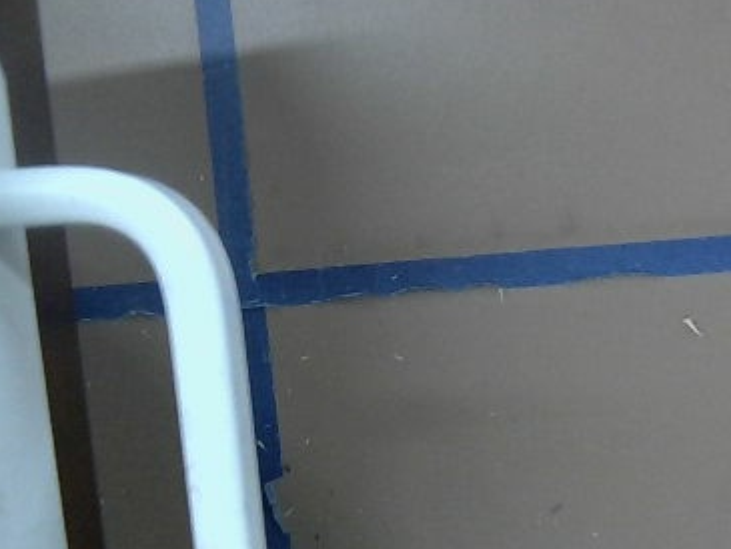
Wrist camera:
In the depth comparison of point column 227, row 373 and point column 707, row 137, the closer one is point column 227, row 373.
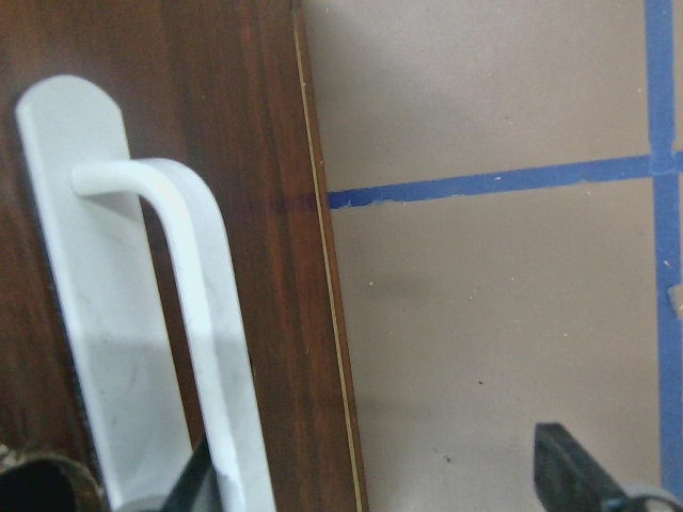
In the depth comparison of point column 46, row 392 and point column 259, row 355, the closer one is point column 46, row 392.
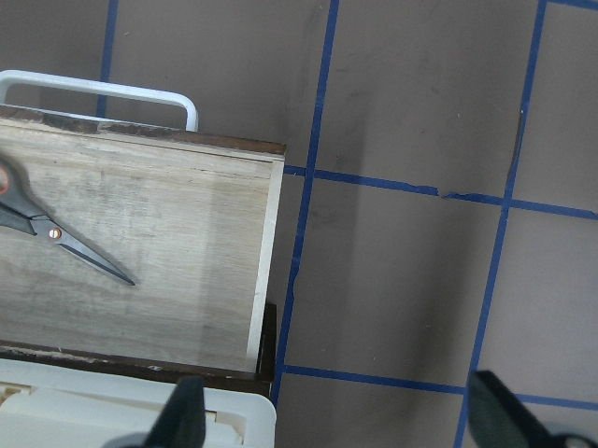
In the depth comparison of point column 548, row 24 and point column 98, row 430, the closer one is point column 98, row 430.
